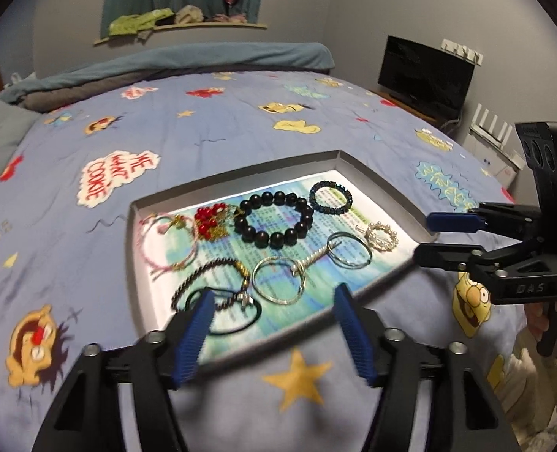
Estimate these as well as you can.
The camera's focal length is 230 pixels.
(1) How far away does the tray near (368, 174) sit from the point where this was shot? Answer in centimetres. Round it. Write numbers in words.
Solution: Thirty centimetres.
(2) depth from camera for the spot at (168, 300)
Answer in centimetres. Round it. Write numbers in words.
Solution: Eighteen centimetres.
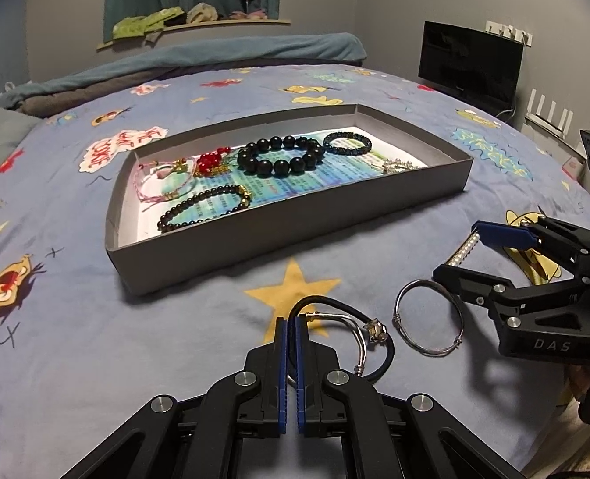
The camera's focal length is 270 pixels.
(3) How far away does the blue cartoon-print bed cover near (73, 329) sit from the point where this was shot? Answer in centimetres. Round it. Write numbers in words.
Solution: Eleven centimetres.
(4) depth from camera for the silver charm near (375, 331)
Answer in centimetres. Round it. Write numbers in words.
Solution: Thirteen centimetres.
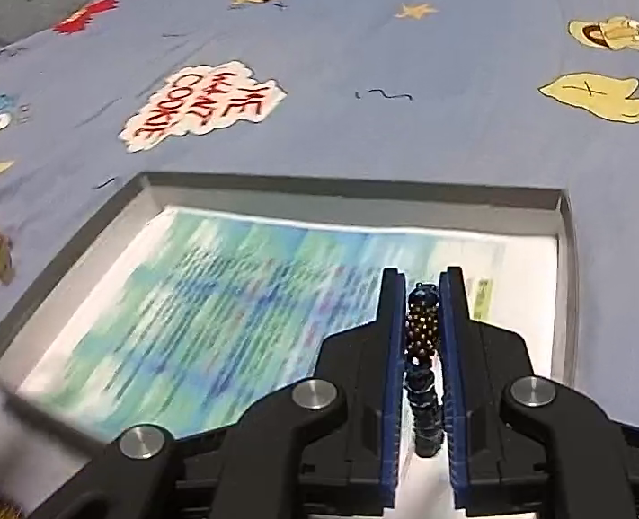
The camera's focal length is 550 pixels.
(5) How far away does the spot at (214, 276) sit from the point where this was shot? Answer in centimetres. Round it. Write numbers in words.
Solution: Thirty-four centimetres.
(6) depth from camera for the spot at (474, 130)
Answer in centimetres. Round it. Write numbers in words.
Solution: Thirty-nine centimetres.
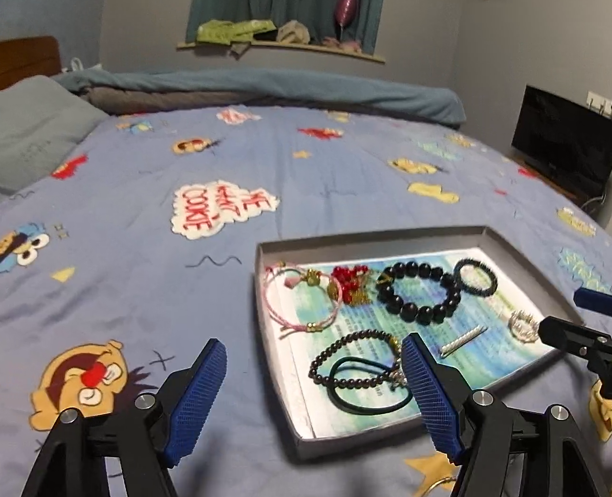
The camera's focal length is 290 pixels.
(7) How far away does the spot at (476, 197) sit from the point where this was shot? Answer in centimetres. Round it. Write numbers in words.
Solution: Fifty-one centimetres.
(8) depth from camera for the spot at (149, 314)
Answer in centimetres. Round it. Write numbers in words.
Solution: Twenty-three centimetres.
